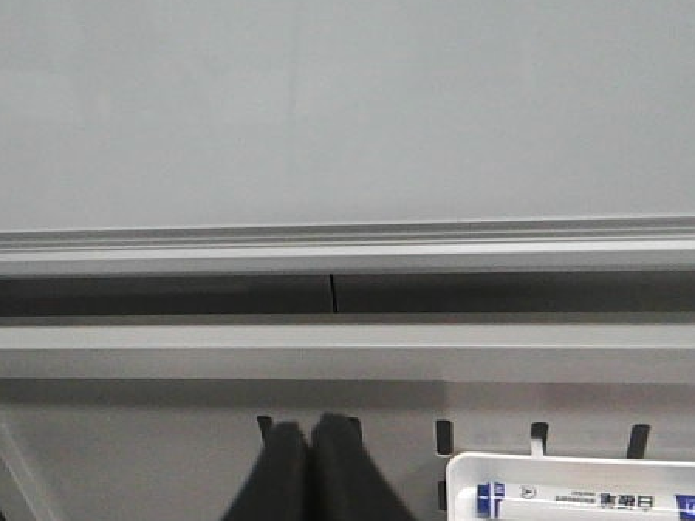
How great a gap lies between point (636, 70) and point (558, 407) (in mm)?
143

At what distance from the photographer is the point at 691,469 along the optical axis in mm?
314

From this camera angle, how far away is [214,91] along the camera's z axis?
233mm

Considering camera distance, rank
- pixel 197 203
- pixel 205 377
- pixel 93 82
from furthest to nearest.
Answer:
pixel 205 377 > pixel 197 203 > pixel 93 82

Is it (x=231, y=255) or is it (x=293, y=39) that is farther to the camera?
(x=231, y=255)

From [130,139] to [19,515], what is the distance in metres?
0.245

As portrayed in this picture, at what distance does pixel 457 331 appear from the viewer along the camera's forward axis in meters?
0.289

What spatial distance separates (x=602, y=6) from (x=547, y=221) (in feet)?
0.231

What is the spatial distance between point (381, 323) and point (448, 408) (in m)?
0.050

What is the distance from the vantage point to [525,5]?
0.690 feet

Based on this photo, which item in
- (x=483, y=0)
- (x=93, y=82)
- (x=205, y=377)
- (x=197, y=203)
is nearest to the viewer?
(x=483, y=0)

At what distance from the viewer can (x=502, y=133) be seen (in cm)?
23.4

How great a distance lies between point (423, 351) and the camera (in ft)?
0.941

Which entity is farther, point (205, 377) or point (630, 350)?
point (205, 377)

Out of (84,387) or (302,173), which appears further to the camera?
(84,387)

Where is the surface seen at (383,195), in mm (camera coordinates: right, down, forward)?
(12, -22, 252)

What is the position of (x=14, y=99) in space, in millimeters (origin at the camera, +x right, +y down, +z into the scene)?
(-106, -51, 240)

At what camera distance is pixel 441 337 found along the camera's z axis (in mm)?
287

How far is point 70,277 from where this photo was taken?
0.952ft

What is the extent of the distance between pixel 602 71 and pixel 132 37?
0.136 metres

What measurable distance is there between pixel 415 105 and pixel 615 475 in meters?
0.188

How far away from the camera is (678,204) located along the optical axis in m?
0.245

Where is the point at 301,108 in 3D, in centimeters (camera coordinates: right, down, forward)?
(-1.4, -4.7, 23.4)
